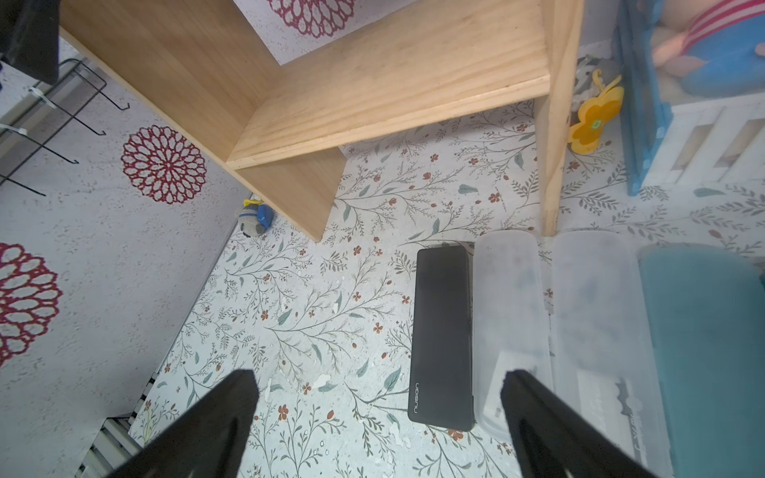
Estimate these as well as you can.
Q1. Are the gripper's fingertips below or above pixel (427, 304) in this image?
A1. below

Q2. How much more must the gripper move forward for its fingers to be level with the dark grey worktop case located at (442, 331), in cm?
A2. 17.9

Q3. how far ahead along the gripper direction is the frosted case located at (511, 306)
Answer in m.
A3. 0.187

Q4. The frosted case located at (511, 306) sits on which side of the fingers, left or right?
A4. right

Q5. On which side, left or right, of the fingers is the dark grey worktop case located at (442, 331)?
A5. right

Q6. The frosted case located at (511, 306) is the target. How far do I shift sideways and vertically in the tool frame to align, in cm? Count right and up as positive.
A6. [15.4, -12.4]

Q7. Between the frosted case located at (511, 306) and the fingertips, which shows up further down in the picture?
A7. the fingertips

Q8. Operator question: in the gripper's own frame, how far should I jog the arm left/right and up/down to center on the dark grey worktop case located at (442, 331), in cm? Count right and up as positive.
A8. [7.4, -15.4]

